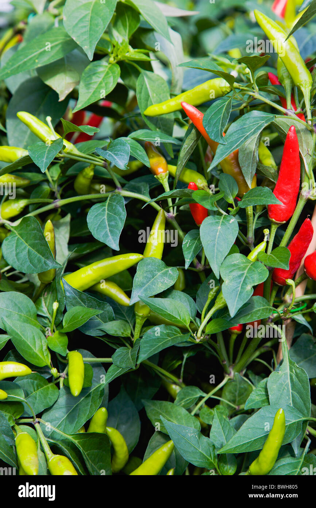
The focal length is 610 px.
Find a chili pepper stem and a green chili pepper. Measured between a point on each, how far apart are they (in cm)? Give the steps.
Chili pepper stem: pixel (250, 226), depth ≈ 35.7 cm
Green chili pepper: pixel (287, 56), depth ≈ 36.0 cm
Gap in the image plane ≈ 10.3 cm
Depth gap = 36.0 − 35.7 = 0.3 cm
Distance = √(gap in the image plane² + depth gap²) = √(10.3² + 0.3²) = 10.3 cm
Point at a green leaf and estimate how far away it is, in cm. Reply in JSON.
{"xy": [218, 238], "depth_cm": 32.3}
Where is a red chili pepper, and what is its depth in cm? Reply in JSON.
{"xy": [287, 180], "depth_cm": 34.3}
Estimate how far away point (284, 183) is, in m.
0.344
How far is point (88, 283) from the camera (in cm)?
37.3
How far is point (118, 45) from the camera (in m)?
0.428
